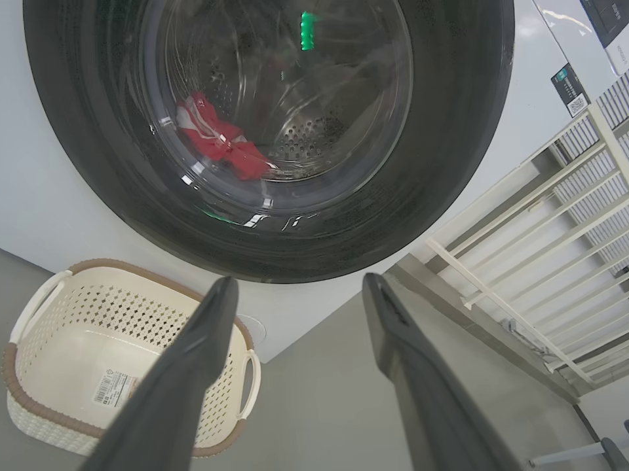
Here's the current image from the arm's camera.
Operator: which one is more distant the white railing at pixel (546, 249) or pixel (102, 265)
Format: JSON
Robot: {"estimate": "white railing at pixel (546, 249)"}
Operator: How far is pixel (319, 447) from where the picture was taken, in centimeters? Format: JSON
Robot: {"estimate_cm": 63.9}
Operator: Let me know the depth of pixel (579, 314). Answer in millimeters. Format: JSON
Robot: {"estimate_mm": 1976}
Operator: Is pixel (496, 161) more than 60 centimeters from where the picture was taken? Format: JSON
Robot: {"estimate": false}
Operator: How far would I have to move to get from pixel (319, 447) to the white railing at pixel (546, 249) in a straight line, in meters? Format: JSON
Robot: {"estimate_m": 1.632}
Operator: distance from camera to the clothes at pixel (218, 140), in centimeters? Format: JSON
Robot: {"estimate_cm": 45.8}
